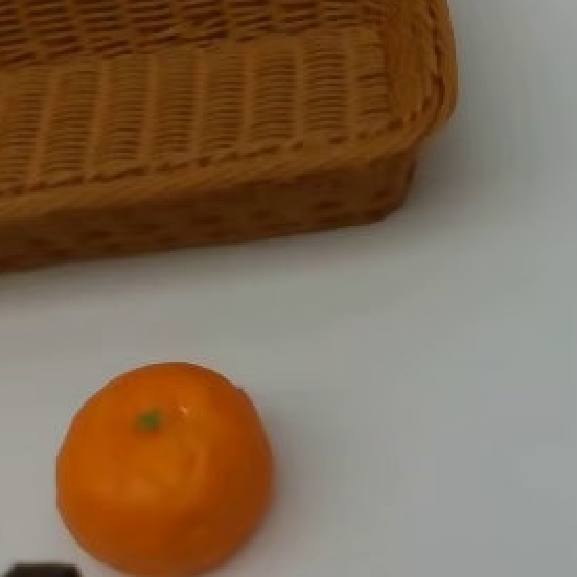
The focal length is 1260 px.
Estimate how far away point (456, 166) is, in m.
0.575
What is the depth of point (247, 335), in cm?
51.8
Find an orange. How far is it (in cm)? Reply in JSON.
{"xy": [166, 465], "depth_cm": 41.0}
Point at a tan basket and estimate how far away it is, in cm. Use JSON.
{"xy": [235, 74], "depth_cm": 64.3}
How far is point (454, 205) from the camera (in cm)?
55.7
